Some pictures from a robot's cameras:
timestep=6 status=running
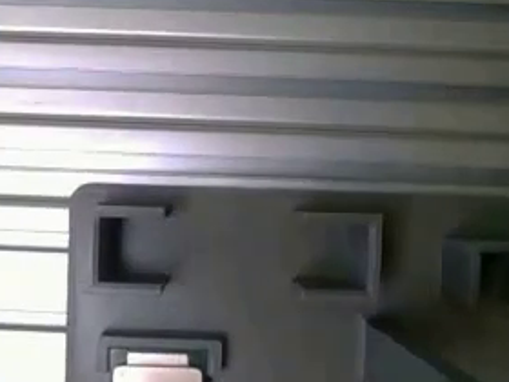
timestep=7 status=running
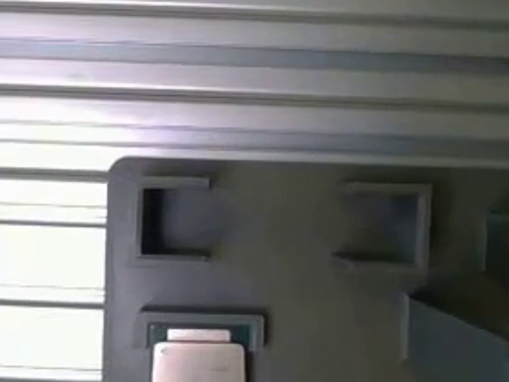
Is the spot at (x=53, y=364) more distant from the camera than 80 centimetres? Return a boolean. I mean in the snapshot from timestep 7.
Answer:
False
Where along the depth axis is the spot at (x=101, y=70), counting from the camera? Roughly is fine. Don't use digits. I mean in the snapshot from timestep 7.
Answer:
Thirty-four centimetres.
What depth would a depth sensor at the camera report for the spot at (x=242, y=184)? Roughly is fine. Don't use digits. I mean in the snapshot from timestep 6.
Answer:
Thirty-five centimetres.
